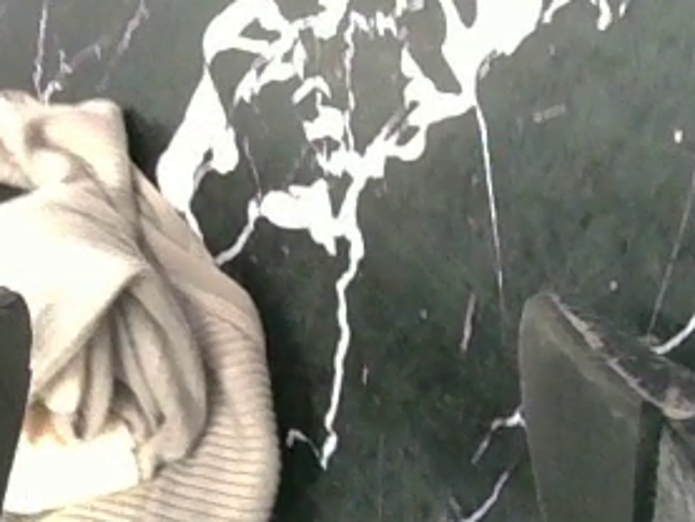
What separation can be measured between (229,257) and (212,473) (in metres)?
0.044

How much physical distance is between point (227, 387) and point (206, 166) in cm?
4.7

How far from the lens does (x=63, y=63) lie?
245 millimetres

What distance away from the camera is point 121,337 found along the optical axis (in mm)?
187

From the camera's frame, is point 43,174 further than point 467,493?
Yes

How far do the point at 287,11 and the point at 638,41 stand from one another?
0.231 ft

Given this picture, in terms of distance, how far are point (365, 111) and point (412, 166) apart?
0.014m

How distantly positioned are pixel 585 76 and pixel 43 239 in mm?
94

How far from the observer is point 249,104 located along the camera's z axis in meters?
0.215

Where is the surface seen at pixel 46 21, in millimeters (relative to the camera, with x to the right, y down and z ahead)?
(-70, -56, 248)

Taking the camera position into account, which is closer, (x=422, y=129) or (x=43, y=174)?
(x=422, y=129)

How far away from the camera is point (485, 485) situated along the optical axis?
19.0 cm

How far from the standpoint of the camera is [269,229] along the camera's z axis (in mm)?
213

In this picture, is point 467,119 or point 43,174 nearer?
point 467,119

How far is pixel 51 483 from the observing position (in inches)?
7.51

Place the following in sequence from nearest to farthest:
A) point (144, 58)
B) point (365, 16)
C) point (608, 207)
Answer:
point (608, 207) < point (365, 16) < point (144, 58)

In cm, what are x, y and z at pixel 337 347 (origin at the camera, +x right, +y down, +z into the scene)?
(-0.2, 1.6, 20.5)

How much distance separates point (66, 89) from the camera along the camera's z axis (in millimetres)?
245

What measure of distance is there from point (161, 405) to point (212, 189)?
49mm

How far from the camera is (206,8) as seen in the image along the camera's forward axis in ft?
0.723

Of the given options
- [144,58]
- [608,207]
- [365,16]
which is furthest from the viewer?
[144,58]

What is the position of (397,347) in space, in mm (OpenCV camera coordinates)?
(9, 15, 198)

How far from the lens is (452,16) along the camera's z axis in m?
0.189
